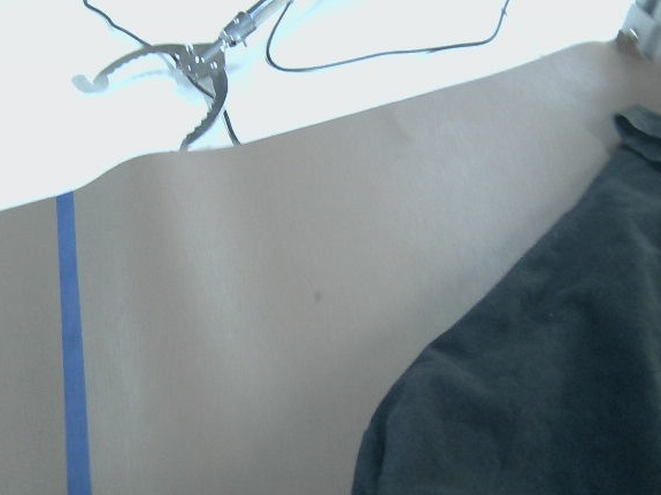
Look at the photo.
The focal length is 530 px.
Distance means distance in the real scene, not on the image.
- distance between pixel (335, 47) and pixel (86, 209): 13.0 inches
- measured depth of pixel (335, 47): 21.4 inches
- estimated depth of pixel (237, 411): 9.3 inches
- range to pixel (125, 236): 11.7 inches
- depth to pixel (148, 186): 12.3 inches
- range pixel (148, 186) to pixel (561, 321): 9.2 inches
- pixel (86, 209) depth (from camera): 12.1 inches
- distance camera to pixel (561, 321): 9.5 inches
